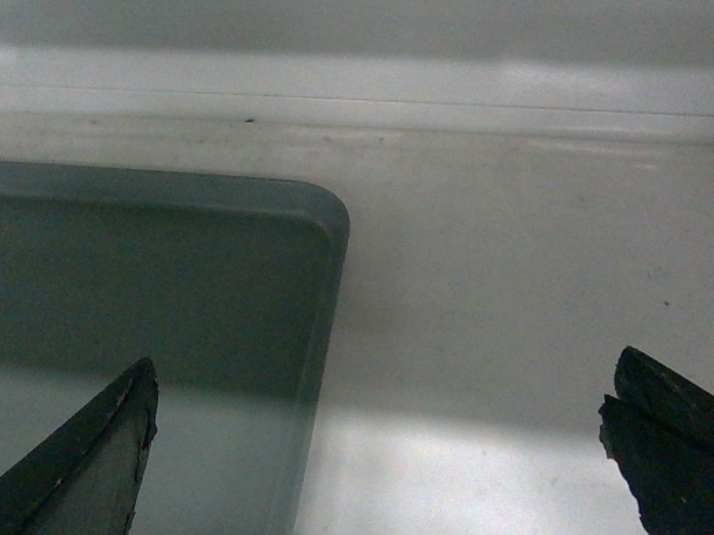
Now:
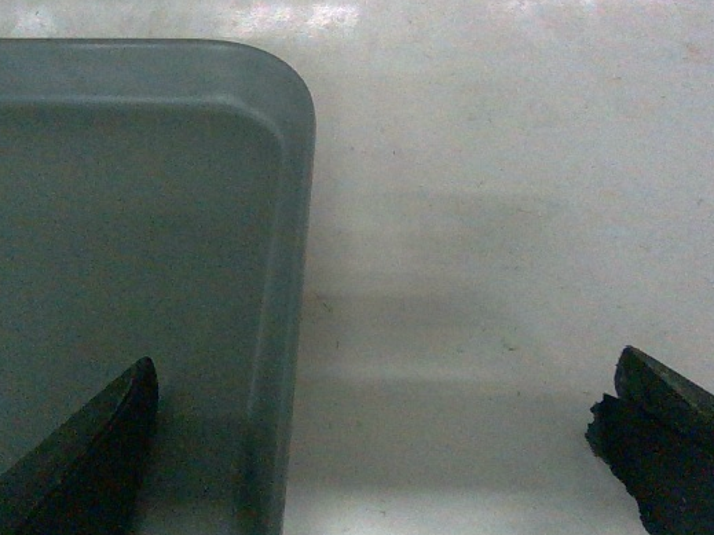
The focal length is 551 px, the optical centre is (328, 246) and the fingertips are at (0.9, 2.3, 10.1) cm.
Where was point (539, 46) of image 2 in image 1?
[488, 191]
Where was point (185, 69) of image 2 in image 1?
[280, 195]
